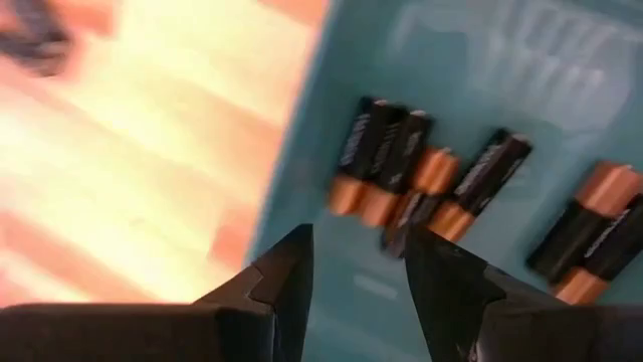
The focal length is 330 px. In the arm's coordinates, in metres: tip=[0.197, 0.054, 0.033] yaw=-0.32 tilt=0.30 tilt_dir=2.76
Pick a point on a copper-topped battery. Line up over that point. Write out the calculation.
Copper-topped battery: at (597, 205)
Where the gripper would land: (371, 207)
Offset right in the picture ≈ 0.078 m
Offset up in the picture ≈ 0.011 m
Picture right, in the arm's axes = (cos(yaw), sin(yaw)) = (cos(-0.32), sin(-0.32)) = (0.949, -0.315)
Picture up, in the arm's axes = (-sin(yaw), cos(yaw)) = (0.315, 0.949)
Move = offset right × picture right + offset up × picture up = 0.078 × (0.949, -0.315) + 0.011 × (0.315, 0.949) = (0.077, -0.014) m
Goal = tip + move = (0.197, 0.054) + (0.077, -0.014) = (0.274, 0.040) m
Length of the move = √(0.077² + (-0.014)²) = 0.078 m
Lined up before moving (within 0.02 m)? 0.078 ≥ 0.02, so no
